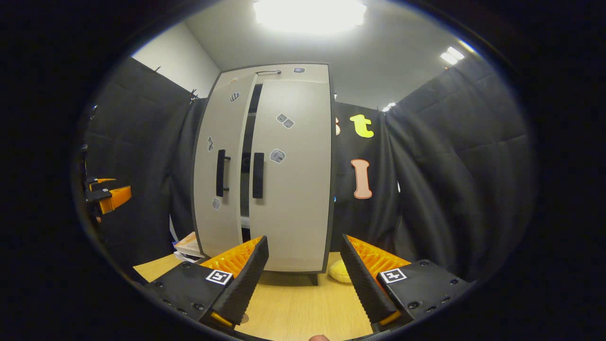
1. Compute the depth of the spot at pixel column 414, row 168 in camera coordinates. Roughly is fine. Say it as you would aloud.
Eighty-four centimetres.
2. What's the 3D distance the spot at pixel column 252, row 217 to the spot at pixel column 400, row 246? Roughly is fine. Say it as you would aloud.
One hundred three centimetres.
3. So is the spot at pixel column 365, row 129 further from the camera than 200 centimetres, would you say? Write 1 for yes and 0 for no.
0
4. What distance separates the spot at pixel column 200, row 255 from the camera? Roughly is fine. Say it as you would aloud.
Fifty-eight centimetres.
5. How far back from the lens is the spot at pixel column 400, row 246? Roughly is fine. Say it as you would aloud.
Seventy-nine centimetres.
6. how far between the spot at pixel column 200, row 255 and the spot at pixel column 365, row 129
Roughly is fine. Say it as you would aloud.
One hundred fifty-one centimetres.
